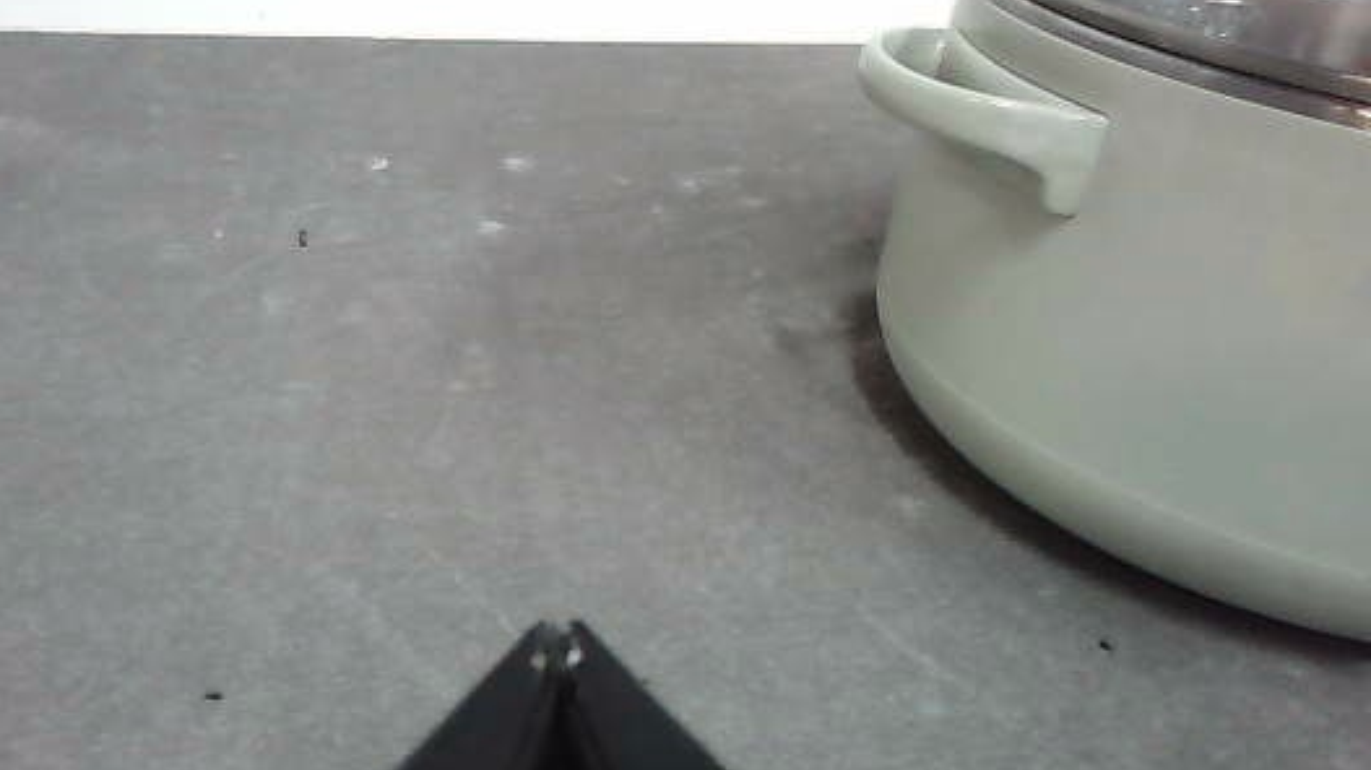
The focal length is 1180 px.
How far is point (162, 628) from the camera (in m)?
0.292
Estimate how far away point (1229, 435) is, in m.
0.267
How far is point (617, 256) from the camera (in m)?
0.478
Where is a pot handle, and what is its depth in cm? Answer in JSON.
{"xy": [1034, 128], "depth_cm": 26.8}
